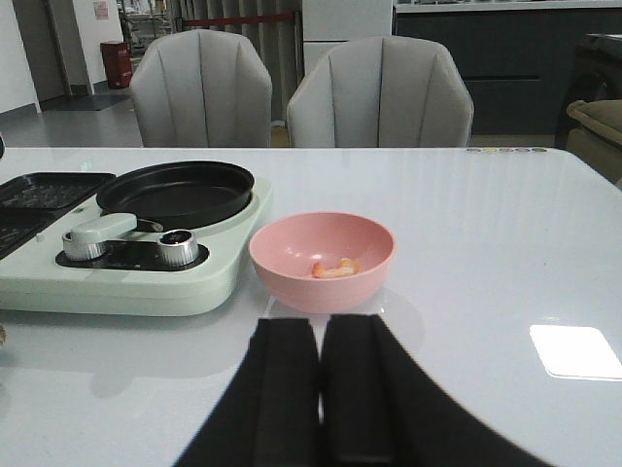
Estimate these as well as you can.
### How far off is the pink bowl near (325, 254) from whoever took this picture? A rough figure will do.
483 millimetres.

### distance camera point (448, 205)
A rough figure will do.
644 millimetres.

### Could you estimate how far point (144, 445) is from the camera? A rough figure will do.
311 millimetres.

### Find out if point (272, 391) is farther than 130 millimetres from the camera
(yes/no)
No.

